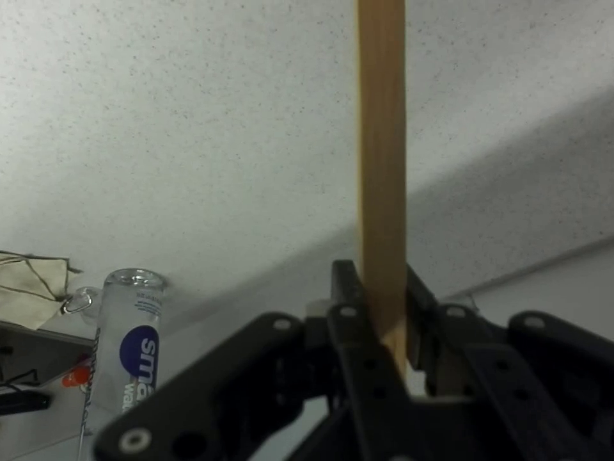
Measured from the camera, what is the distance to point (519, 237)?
0.42m

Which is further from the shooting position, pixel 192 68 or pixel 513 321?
pixel 192 68

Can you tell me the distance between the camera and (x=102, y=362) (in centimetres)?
49.6

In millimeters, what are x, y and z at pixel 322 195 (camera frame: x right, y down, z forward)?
(15, -35, 472)

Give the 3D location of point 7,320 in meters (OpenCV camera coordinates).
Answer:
(-0.406, 0.122, 0.617)

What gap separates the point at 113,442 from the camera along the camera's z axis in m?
0.08

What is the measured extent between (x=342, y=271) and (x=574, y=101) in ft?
1.08

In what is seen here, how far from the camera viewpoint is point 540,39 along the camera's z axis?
1.122 feet

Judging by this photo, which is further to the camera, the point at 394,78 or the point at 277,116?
the point at 277,116

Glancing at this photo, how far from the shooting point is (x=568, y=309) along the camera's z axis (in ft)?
1.27

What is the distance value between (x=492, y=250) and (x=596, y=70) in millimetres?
163

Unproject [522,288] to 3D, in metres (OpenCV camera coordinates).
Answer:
(0.185, 0.050, 0.414)

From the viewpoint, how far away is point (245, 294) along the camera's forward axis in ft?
2.07

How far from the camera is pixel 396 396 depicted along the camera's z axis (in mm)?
89

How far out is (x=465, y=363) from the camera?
99 millimetres

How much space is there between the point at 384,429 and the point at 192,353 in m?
0.65

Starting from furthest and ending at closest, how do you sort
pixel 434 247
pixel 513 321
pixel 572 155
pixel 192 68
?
pixel 434 247 > pixel 572 155 > pixel 192 68 > pixel 513 321

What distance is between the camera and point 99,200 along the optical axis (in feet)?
1.47

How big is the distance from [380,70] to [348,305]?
6.4 cm

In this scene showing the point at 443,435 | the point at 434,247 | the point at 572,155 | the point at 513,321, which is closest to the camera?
the point at 443,435

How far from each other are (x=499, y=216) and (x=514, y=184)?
3.1 cm

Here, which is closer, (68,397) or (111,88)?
(111,88)

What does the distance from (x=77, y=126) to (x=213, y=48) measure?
0.14m
